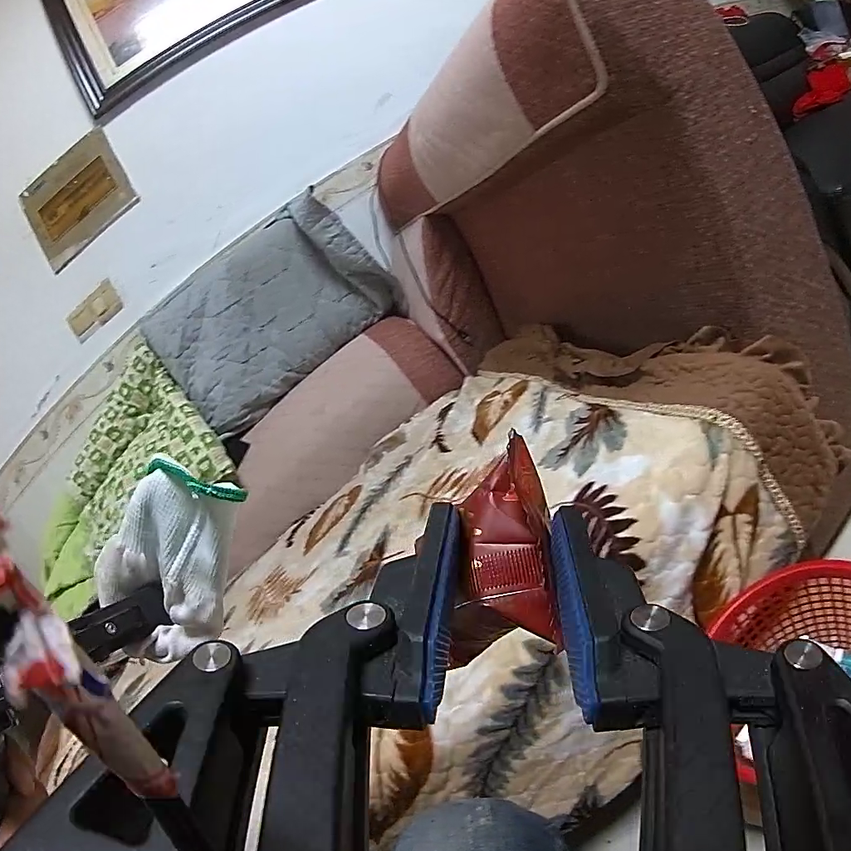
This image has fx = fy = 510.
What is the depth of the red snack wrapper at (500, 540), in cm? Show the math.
True size ≈ 1.8 cm
Edges: (465, 544), (546, 537)
Size in the image = √((546 − 465)² + (544 − 537)²) = 81 px
Distance from the camera = focal length × true size / size in the image = 510 × 1.8 / 81 = 11.3 cm
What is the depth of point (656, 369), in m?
0.608
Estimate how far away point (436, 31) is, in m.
1.313
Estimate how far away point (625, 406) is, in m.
0.592
